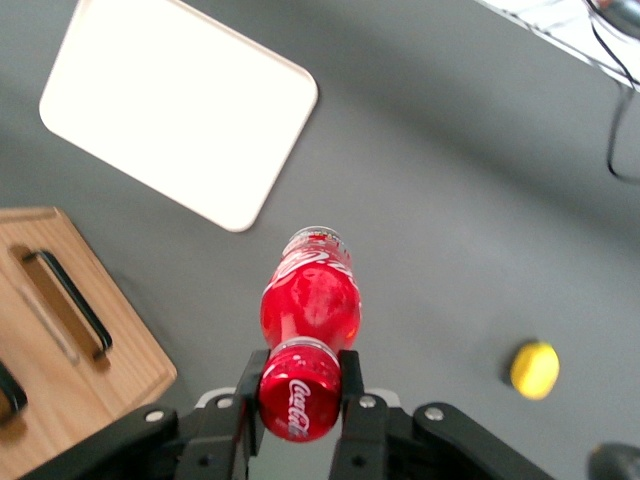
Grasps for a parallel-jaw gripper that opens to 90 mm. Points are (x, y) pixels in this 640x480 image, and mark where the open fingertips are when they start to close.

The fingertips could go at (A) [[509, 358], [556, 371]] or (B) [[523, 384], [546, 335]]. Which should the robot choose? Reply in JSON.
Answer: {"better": "A", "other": "finger_hits_object"}

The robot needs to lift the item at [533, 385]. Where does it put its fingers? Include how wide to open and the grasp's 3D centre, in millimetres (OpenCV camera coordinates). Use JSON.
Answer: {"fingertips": [[508, 351], [561, 369]], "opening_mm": 86, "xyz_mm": [327, 186, 595]}

